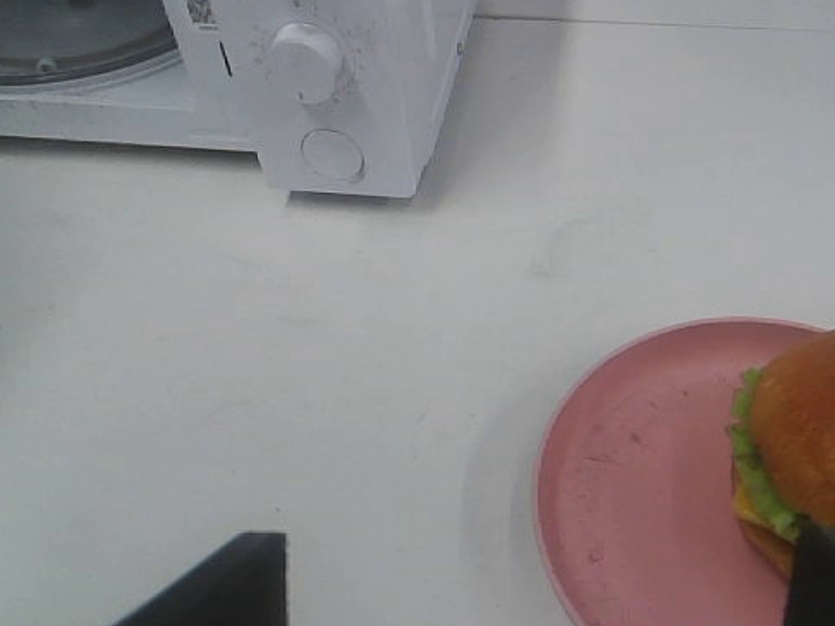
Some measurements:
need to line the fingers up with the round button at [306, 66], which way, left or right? left
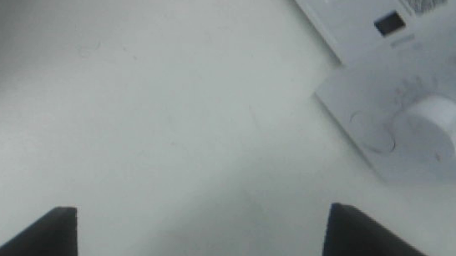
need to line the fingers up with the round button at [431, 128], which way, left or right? right
